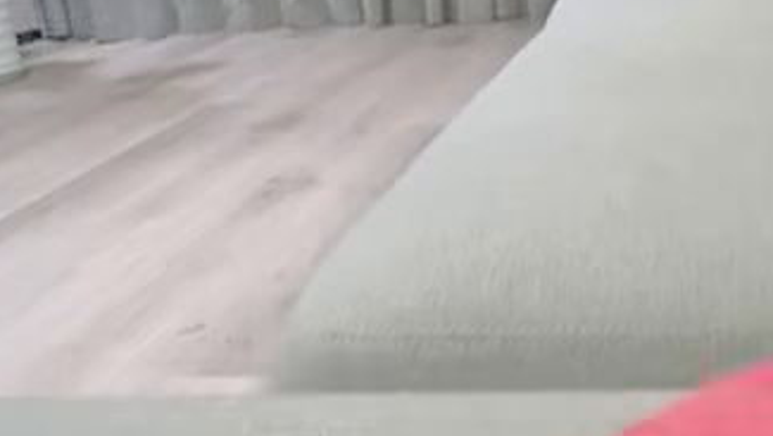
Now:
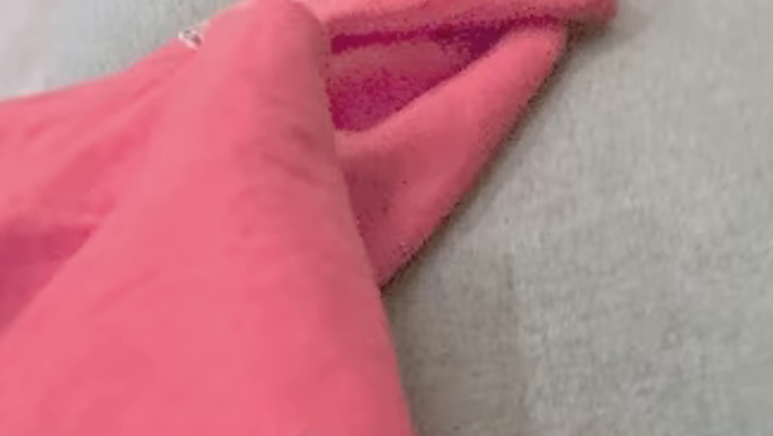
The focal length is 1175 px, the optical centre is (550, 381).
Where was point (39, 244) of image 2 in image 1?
out of view
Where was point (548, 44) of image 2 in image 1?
out of view
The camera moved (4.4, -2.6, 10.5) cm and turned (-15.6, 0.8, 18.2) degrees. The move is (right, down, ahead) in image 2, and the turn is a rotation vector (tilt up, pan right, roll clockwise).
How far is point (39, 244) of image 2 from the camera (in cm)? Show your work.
Match in image 1: out of view, so can't triangulate
Estimated depth: about 18.4 cm
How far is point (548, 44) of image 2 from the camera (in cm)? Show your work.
Match in image 1: out of view, so can't triangulate
Estimated depth: about 27.7 cm
